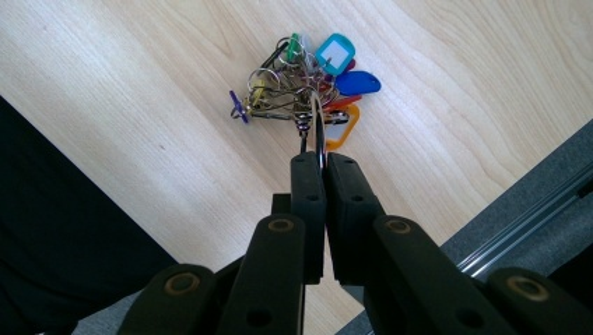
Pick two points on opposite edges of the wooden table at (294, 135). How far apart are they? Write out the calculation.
True size ≈ 41.4 cm
Endpoints: (45, 135), (571, 135)
Apparent size = 571 − 45 = 526 px
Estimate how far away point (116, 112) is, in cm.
21.1
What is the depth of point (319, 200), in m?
0.08
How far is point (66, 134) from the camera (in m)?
0.21
